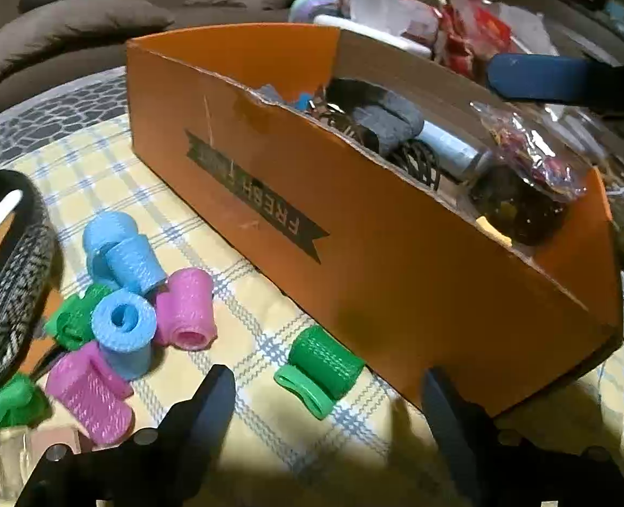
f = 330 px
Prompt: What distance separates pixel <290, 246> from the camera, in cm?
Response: 14.0 centimeters.

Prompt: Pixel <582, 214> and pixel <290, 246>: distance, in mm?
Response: 191 millimeters.

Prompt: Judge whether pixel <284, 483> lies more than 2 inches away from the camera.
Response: Yes.

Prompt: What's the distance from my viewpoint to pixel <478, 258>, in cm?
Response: 8.0 centimeters.

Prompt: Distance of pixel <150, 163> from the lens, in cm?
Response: 21.5 centimeters.

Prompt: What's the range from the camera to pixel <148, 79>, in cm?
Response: 16.4 centimeters.

